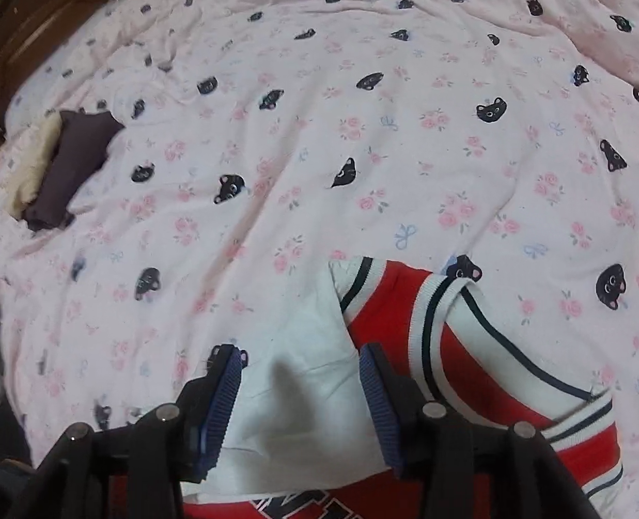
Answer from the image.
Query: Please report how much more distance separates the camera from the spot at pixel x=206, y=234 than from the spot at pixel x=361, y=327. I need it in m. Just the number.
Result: 0.062
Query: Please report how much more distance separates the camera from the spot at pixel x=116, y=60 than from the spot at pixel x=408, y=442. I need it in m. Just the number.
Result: 0.372
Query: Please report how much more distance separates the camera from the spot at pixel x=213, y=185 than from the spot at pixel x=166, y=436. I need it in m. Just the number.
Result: 0.190
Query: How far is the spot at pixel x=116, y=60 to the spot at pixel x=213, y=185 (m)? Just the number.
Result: 0.490
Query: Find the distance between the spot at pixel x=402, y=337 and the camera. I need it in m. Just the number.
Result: 0.165
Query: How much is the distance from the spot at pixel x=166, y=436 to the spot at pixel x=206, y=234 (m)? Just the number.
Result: 0.189
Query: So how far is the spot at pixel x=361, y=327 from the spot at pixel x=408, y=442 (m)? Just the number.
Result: 0.102
